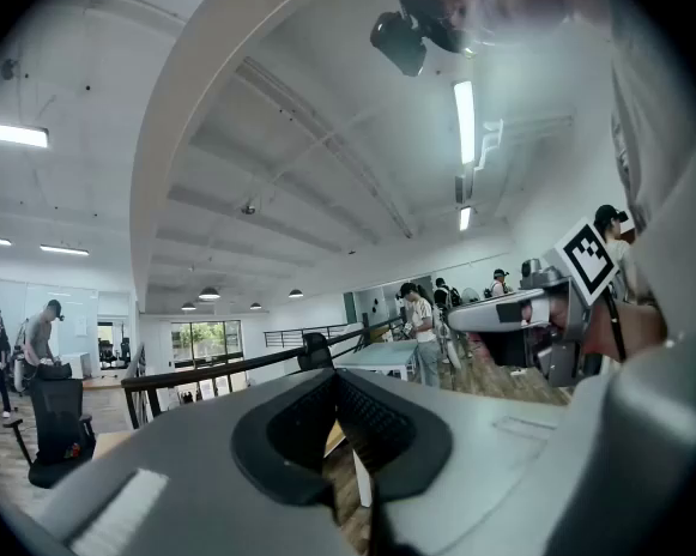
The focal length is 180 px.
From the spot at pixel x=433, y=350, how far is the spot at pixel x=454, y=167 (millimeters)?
3181
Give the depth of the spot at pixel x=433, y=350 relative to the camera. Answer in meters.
1.917
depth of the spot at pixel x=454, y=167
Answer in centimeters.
281.0
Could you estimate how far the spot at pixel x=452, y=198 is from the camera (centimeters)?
377.9
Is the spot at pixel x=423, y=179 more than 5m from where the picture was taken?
no
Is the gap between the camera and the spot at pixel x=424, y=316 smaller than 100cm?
no
